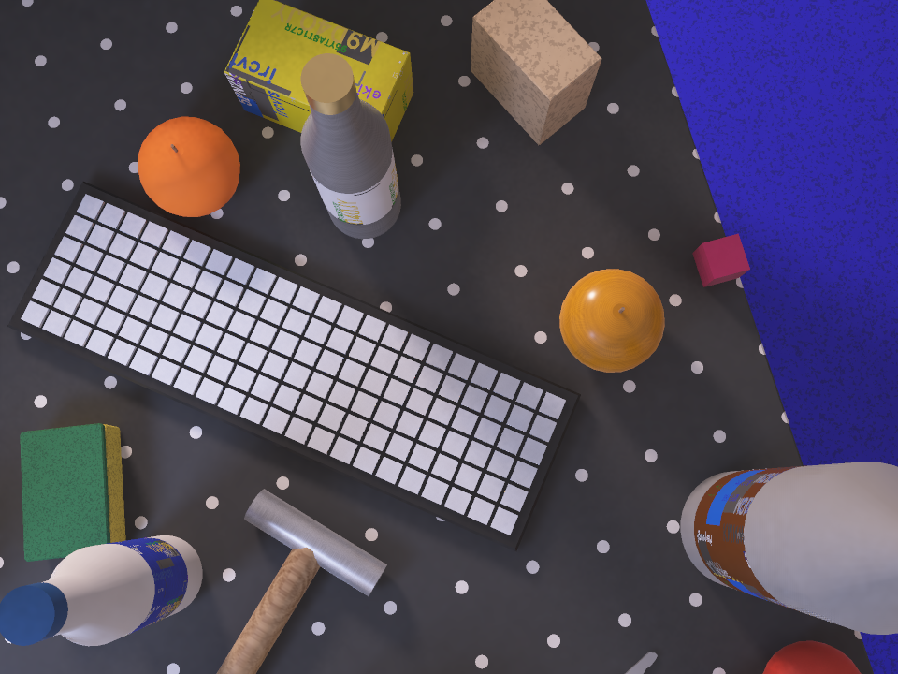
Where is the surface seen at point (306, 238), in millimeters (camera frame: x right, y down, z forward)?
(-116, -80, 747)

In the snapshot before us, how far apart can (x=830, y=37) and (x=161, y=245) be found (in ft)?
3.92

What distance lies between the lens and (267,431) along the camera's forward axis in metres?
0.71

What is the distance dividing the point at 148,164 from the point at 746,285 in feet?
3.26

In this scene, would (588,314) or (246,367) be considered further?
(246,367)

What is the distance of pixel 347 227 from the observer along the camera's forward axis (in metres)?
0.72

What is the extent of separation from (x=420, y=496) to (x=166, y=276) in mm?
263

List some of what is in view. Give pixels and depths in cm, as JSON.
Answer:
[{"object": "bottle", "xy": [348, 151], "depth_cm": 58.4}, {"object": "box", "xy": [292, 45], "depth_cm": 69.7}]

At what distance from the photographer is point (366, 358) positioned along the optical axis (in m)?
0.71

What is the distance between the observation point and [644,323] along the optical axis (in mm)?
665

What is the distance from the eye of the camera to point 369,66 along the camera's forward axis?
69.4 cm

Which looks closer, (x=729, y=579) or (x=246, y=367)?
(x=729, y=579)

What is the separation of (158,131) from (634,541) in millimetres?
478

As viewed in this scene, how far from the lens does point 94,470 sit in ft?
2.22

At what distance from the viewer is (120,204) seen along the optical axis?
737 millimetres

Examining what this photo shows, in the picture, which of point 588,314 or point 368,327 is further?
point 368,327

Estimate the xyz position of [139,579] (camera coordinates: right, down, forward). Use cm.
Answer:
(-19.1, 15.0, 56.7)

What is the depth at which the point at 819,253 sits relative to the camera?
141.8cm
